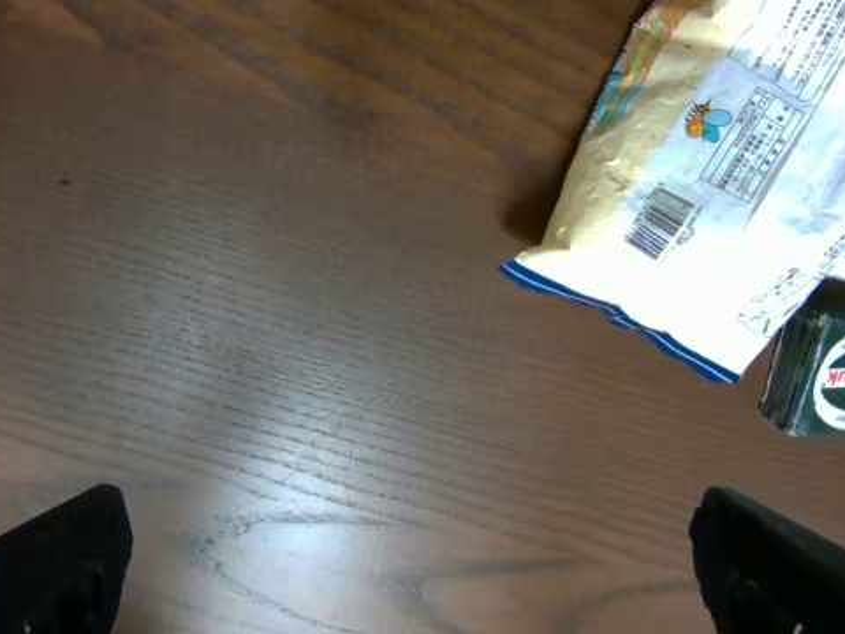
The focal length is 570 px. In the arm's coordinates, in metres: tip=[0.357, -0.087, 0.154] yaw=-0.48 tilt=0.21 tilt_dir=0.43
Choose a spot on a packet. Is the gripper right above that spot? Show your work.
Packet: pixel (778, 104)
Going straight down, the gripper lands at: (356, 288)
Gap right in the picture ≈ 0.152 m
Gap up in the picture ≈ 0.076 m
Picture right, in the arm's axes = (cos(yaw), sin(yaw)) = (cos(-0.48), sin(-0.48)) = (0.887, -0.462)
Picture up, in the arm's axes = (-sin(yaw), cos(yaw)) = (0.462, 0.887)
Move = gap right × picture right + gap up × picture up = 0.152 × (0.887, -0.462) + 0.076 × (0.462, 0.887) = (0.170, -0.003) m
Target = tip + move = (0.357, -0.087) + (0.170, -0.003) = (0.527, -0.090) m
Distance to move = √(0.170² + (-0.003)²) = 0.170 m
Lined up (within 0.02 m)? 0.170 ≥ 0.02, so no
